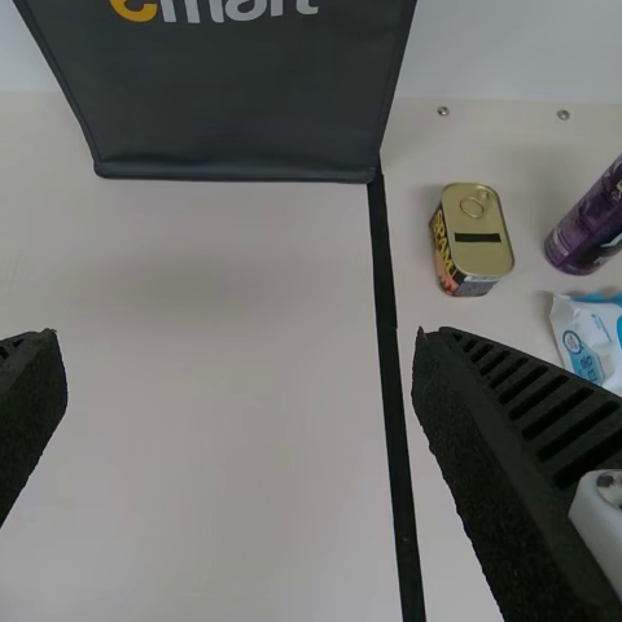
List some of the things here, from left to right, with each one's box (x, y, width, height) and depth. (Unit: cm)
- black emart bag: [14, 0, 401, 181]; 44.5 cm
- gold tin can: [430, 183, 84, 114]; 45.4 cm

